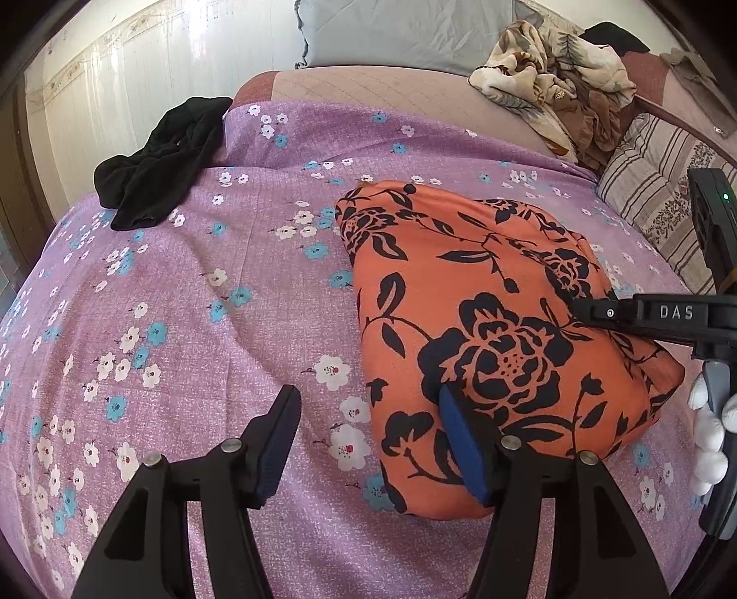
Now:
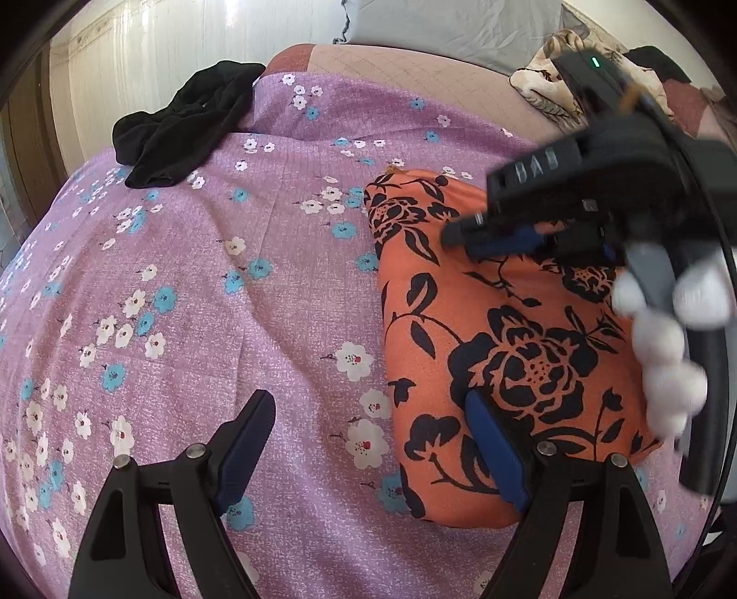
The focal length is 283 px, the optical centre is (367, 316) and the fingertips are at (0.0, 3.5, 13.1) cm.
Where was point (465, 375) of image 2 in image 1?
[436, 371]
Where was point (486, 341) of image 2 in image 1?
[457, 336]
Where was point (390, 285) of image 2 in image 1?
[362, 292]
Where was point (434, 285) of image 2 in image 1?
[403, 285]
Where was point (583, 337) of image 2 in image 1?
[557, 329]
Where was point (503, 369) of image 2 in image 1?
[475, 363]
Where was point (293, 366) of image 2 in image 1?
[275, 382]
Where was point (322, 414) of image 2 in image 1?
[304, 422]
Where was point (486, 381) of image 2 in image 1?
[458, 376]
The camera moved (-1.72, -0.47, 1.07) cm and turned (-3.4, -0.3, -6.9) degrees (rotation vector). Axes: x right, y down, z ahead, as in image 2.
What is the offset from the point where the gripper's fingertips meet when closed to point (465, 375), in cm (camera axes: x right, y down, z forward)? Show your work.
Same point in image 1: (436, 371)
Lens distortion: too large to triangulate
Depth by eye ≈ 11.4 cm
Right of the camera ≈ 4.2 cm
Down from the camera ≈ 2.5 cm
From the fingertips = (right, down, depth) - fingertips = (4.2, 2.5, 11.4) - (0.0, 3.5, 13.1) = (4.2, -1.0, -1.7) cm
Is that point where the fingertips would close? maybe
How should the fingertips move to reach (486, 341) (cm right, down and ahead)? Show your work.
Same point in image 1: (457, 336)
Lens distortion: too large to triangulate
Depth by eye ≈ 12.1 cm
Right of the camera ≈ 5.5 cm
Down from the camera ≈ 1.1 cm
From the fingertips = (right, down, depth) - fingertips = (5.5, 1.1, 12.1) - (0.0, 3.5, 13.1) = (5.5, -2.4, -1.0) cm
Is that point where the fingertips would close? no
